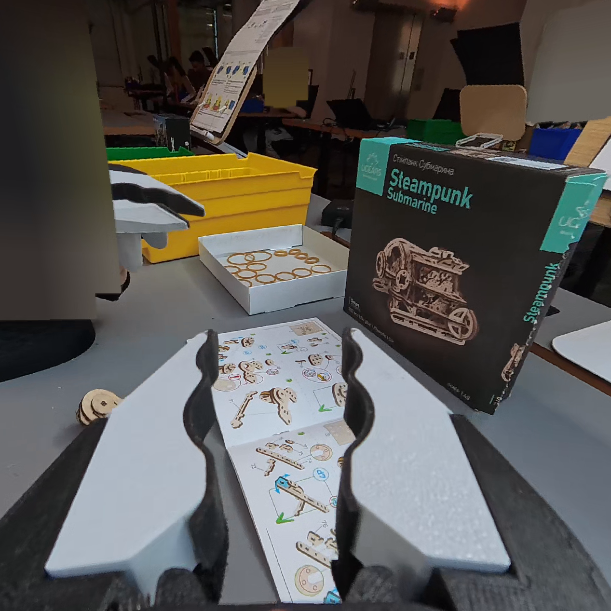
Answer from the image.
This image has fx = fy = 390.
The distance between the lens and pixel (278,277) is 20.7 inches.
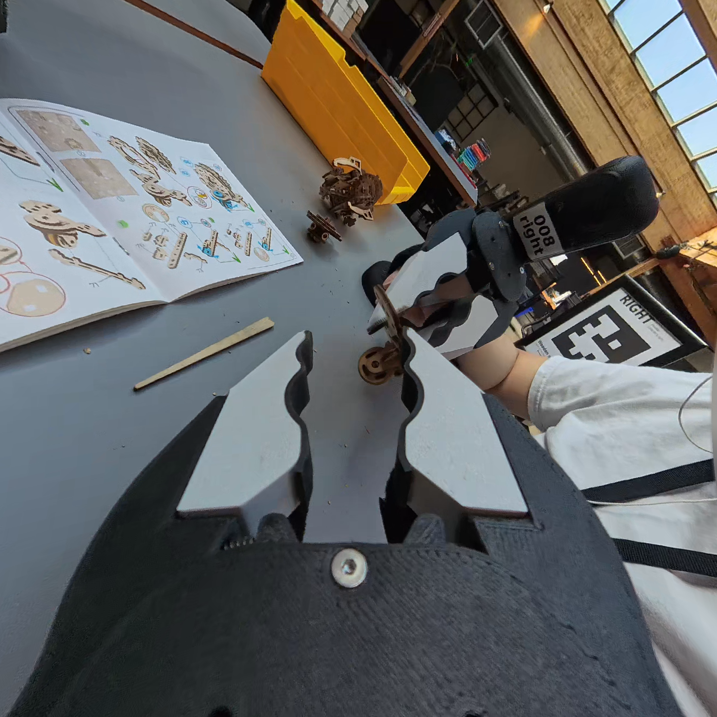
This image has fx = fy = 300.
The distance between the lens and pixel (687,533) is 8.7 inches.
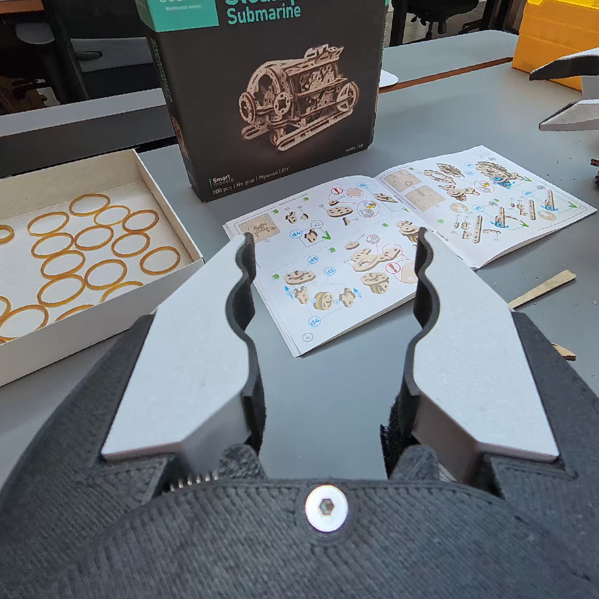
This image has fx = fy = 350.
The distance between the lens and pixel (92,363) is 8.8 inches.
